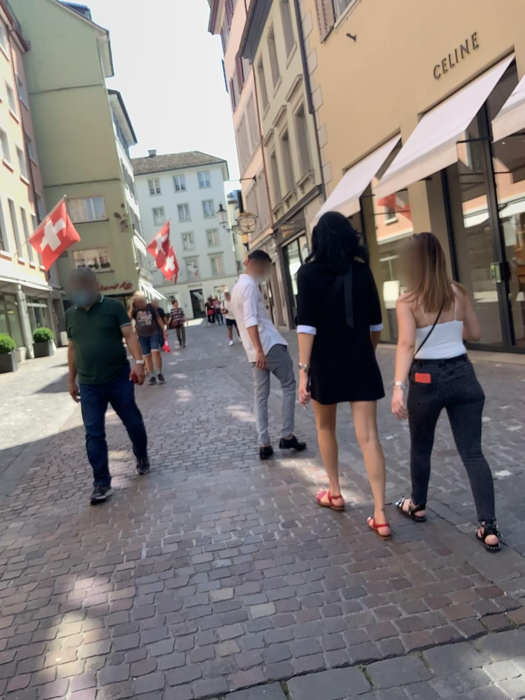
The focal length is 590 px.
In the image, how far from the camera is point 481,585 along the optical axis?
8.12ft

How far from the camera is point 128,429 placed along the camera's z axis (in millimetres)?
4621

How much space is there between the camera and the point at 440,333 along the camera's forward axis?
2.94 m

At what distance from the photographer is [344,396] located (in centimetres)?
312

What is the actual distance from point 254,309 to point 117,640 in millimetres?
3011

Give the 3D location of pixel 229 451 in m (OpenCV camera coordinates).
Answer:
(-0.29, 0.88, 4.98)

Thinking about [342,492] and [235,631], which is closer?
[235,631]

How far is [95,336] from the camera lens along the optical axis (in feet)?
14.4

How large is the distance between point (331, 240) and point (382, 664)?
193 centimetres

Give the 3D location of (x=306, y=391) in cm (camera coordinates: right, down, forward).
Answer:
(22, 23, 309)

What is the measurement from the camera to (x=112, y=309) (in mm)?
4391

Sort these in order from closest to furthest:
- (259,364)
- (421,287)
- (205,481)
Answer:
(421,287)
(205,481)
(259,364)

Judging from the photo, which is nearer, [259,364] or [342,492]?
[342,492]

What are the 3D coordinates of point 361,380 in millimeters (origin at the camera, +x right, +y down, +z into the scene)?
(517, 170, 3113)

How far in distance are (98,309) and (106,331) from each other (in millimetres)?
183

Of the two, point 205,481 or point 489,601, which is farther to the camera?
point 205,481

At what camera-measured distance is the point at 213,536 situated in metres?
3.29

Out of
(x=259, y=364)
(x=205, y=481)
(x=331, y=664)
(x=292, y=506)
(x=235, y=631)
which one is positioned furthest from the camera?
(x=259, y=364)

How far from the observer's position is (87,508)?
4012 millimetres

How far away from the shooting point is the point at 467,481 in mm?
3520

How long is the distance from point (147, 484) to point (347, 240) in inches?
96.2

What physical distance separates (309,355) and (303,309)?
242mm

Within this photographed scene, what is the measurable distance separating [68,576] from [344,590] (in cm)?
144
